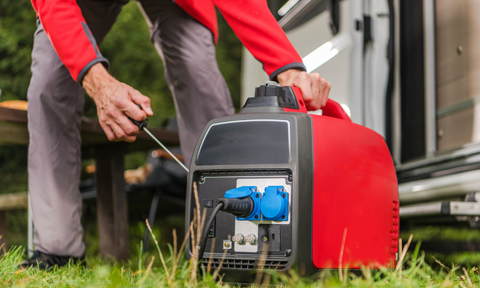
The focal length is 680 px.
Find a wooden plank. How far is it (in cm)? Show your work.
Pixel: (112, 202)
Opposite edges: (109, 146), (115, 258)
Span in pixels = sqrt((115 - 109)^2 + (258 - 146)^2) = 112 px
Actual span ≈ 44.3 cm
Distance = focal length * actual span / span in pixels = 680 * 44.3 / 112 = 269.0 cm
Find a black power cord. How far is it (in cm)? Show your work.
Pixel: (226, 207)
Opposite edges: (198, 250), (247, 196)
Span in pixels = sqrt((247 - 198)^2 + (250 - 196)^2) = 73 px
Actual span ≈ 16.7 cm
Distance = focal length * actual span / span in pixels = 680 * 16.7 / 73 = 155.6 cm
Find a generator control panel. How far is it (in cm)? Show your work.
Pixel: (259, 219)
Opposite edges: (198, 193), (291, 231)
Span in pixels = sqrt((291 - 198)^2 + (231 - 193)^2) = 100 px
Actual span ≈ 22.9 cm
Distance = focal length * actual span / span in pixels = 680 * 22.9 / 100 = 155.7 cm
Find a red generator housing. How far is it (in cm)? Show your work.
Pixel: (294, 189)
Opposite edges: (192, 160), (398, 218)
Span in pixels = sqrt((398 - 192)^2 + (218 - 160)^2) = 214 px
Actual span ≈ 50.0 cm
Distance = focal length * actual span / span in pixels = 680 * 50.0 / 214 = 158.9 cm
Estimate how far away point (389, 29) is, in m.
2.717
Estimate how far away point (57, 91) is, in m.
2.058
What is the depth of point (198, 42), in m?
2.183
